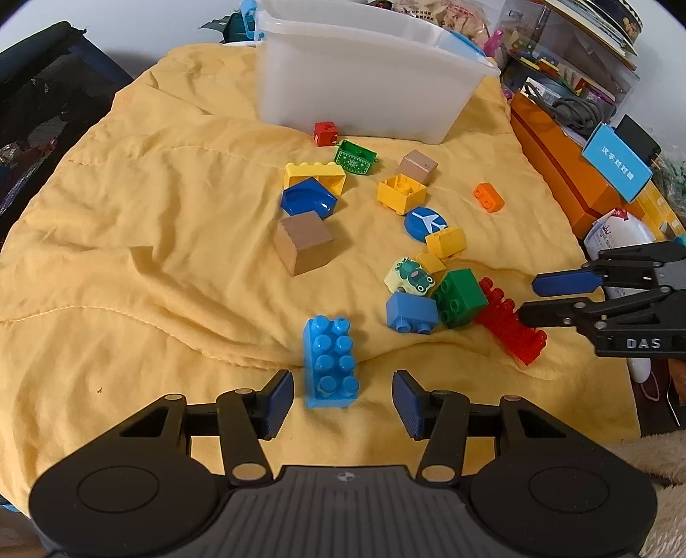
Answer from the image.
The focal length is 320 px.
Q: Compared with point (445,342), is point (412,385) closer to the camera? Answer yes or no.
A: yes
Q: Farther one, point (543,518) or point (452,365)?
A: point (452,365)
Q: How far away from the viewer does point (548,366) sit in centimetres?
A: 22.5cm
